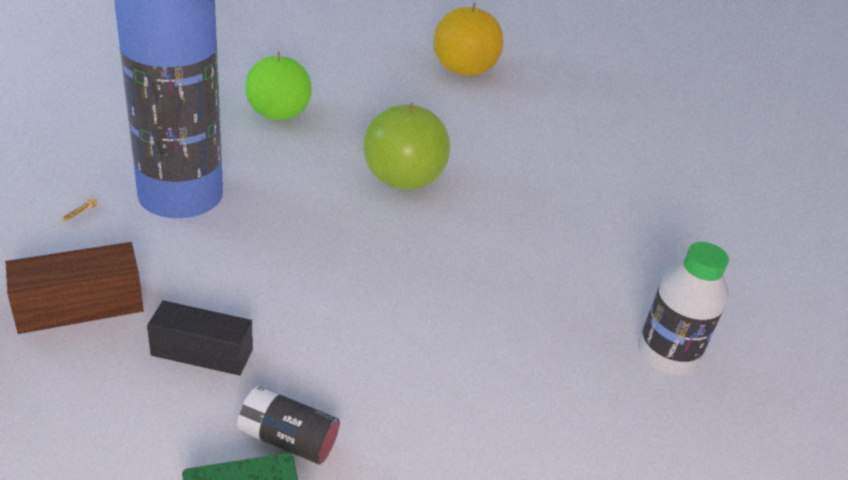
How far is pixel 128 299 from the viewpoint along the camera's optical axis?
2.202 feet

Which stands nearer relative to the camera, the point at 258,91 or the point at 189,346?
the point at 189,346

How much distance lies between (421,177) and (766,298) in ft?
1.075

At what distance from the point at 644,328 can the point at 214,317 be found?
33.6cm

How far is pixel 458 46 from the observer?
3.235 feet

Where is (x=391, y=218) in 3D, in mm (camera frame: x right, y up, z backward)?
(-30, 20, -810)

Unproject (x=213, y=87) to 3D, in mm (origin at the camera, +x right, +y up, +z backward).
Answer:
(-174, 126, -724)

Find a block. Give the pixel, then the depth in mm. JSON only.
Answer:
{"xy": [73, 287], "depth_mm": 645}

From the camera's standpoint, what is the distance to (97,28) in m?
1.026

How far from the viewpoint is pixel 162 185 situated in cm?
75.3

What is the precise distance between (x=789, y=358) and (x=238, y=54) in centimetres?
67.0

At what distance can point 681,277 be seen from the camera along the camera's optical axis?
2.151ft

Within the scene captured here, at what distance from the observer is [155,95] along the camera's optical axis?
69.7cm

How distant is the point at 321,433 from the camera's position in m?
0.575

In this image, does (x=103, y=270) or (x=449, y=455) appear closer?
(x=449, y=455)

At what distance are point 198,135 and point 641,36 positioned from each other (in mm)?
678

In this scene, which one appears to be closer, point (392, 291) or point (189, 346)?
point (189, 346)

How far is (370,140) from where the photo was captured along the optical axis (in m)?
0.810
